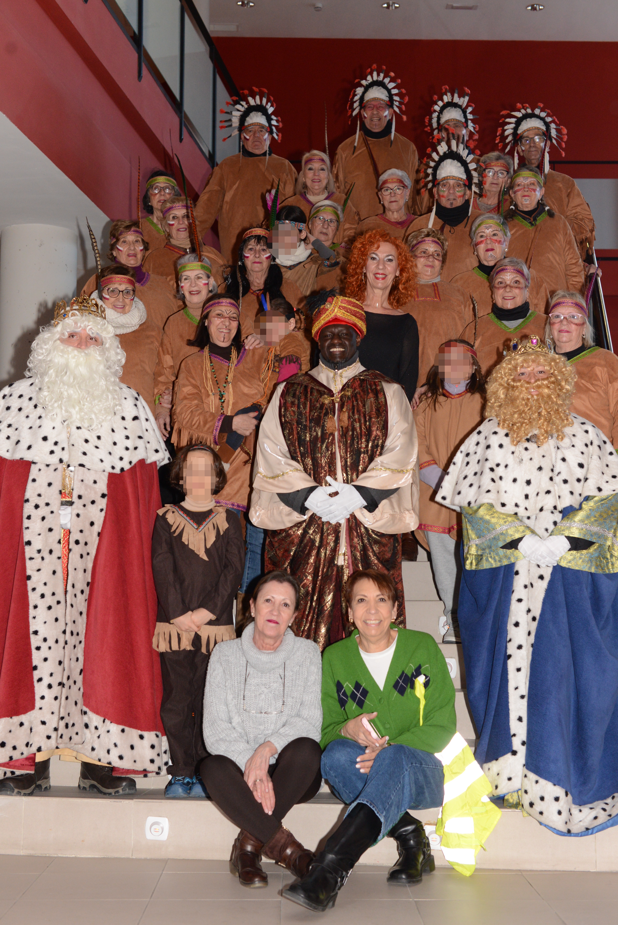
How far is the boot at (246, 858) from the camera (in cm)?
419.2
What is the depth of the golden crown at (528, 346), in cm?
466.0
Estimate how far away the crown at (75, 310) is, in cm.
483.2
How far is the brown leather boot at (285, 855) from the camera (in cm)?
424.0
